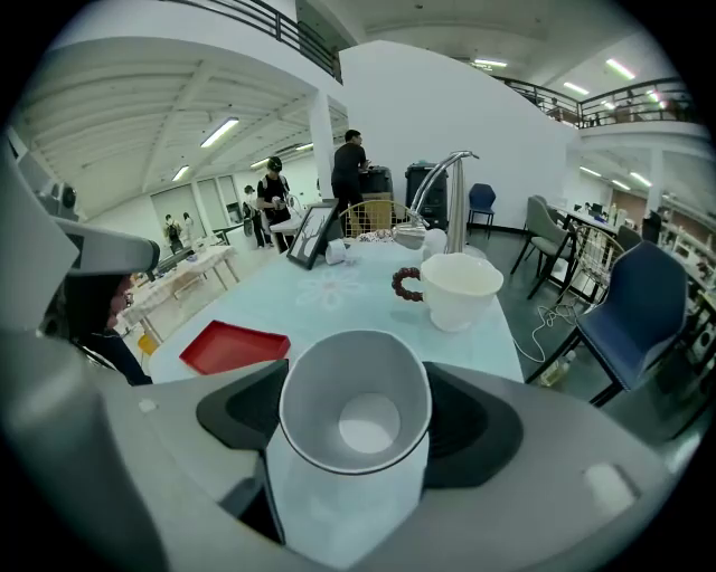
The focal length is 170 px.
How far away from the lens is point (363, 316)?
0.278 m

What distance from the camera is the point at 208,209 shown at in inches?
163.01

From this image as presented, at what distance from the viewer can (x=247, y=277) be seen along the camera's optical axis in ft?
1.514

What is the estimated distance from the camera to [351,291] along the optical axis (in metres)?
0.343

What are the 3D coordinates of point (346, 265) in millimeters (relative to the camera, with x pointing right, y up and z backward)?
(-27, 42, -442)

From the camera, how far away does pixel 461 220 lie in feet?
1.018

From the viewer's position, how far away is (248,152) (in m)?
3.605

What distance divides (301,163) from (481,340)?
219.40 inches

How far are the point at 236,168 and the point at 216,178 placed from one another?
2.403ft

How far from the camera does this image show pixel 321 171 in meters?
2.265

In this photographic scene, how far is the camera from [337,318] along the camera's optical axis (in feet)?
0.918

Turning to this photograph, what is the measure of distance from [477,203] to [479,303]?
2.996 m

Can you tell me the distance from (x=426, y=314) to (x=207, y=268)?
2.104 m

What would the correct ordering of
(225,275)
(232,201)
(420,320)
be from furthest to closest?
(232,201) → (225,275) → (420,320)

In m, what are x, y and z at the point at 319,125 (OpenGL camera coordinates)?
(-0.536, 2.270, -1.914)

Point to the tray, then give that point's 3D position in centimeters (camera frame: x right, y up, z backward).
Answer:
[236,348], at (-20.0, -11.2, -23.8)

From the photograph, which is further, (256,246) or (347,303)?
(256,246)

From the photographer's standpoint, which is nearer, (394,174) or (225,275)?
(394,174)

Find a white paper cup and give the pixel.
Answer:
(356, 400)
